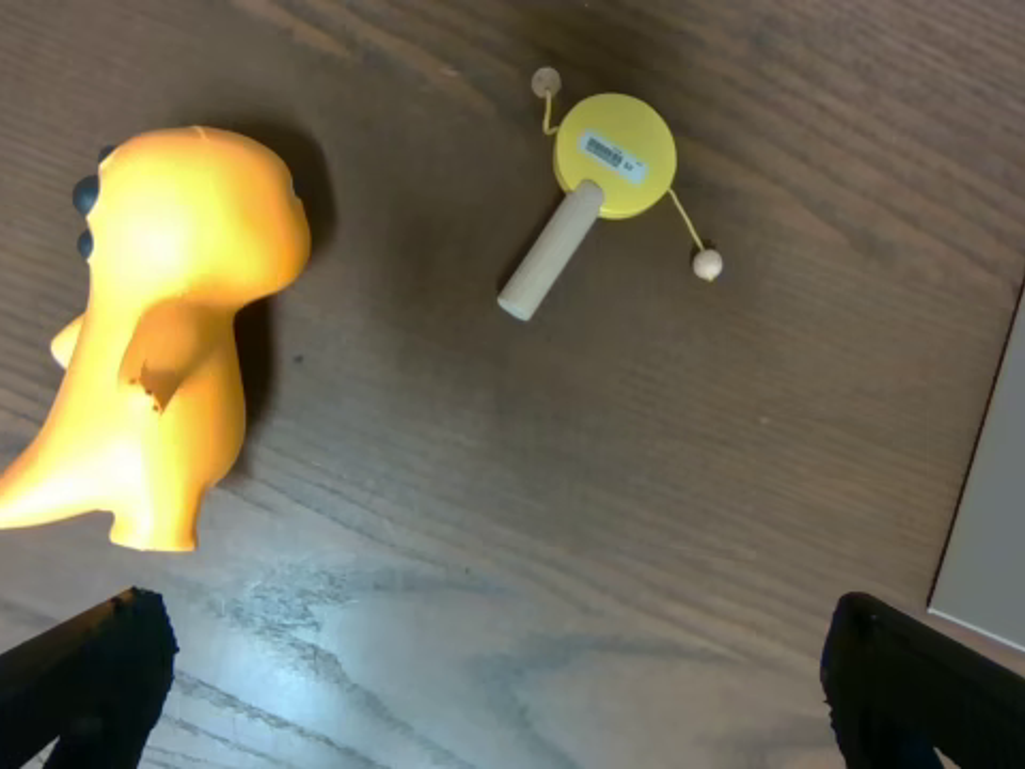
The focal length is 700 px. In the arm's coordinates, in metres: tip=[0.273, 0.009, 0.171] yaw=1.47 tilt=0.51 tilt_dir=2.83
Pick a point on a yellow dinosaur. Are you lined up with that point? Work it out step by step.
Yellow dinosaur: pixel (191, 201)
Where the gripper would land: (431, 490)
Offset right in the image ≈ -0.078 m
Offset up in the image ≈ 0.095 m
Image right, in the arm's axes = (cos(yaw), sin(yaw)) = (cos(1.47), sin(1.47)) = (0.101, 0.995)
Image up, in the arm's axes = (-sin(yaw), cos(yaw)) = (-0.995, 0.101)
Move = offset right × image right + offset up × image up = -0.078 × (0.101, 0.995) + 0.095 × (-0.995, 0.101) = (-0.102, -0.068) m
Target = tip + move = (0.273, 0.009) + (-0.102, -0.068) = (0.171, -0.059) m
Distance to move = √((-0.102)² + (-0.068)²) = 0.123 m
Lined up (within 0.02 m)? 0.123 ≥ 0.02, so no
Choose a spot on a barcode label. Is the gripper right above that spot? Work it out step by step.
Barcode label: pixel (594, 146)
Where the gripper would land: (431, 490)
Offset right in the image ≈ 0.062 m
Offset up in the image ≈ 0.137 m
Image right, in the arm's axes = (cos(yaw), sin(yaw)) = (cos(1.47), sin(1.47)) = (0.101, 0.995)
Image up, in the arm's axes = (-sin(yaw), cos(yaw)) = (-0.995, 0.101)
Move = offset right × image right + offset up × image up = 0.062 × (0.101, 0.995) + 0.137 × (-0.995, 0.101) = (-0.130, 0.076) m
Target = tip + move = (0.273, 0.009) + (-0.130, 0.076) = (0.143, 0.085) m
Distance to move = √((-0.130)² + 0.076²) = 0.151 m
Lined up (within 0.02 m)? 0.151 ≥ 0.02, so no
